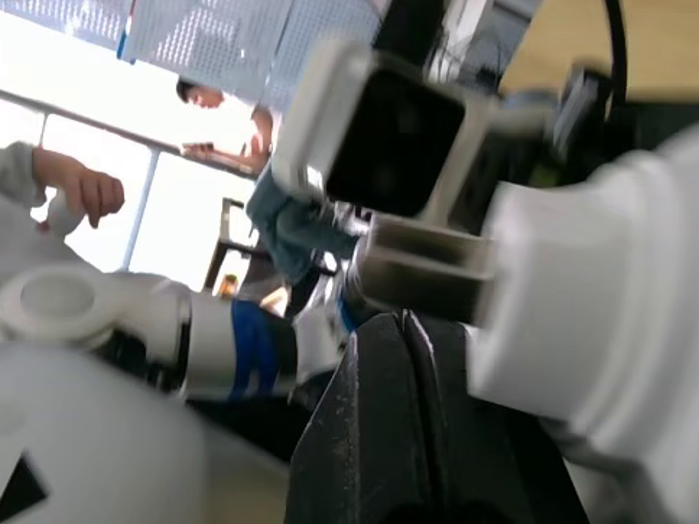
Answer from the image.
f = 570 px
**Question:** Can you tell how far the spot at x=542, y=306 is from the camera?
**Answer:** It's 6.1 cm away.

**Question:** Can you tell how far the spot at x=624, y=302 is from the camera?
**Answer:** It's 6.1 cm away.

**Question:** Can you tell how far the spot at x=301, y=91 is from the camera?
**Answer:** It's 17.3 cm away.

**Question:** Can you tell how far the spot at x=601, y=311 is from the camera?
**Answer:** It's 6.1 cm away.

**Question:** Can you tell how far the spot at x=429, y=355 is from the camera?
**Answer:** It's 7.2 cm away.

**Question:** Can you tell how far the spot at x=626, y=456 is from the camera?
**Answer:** It's 6.3 cm away.

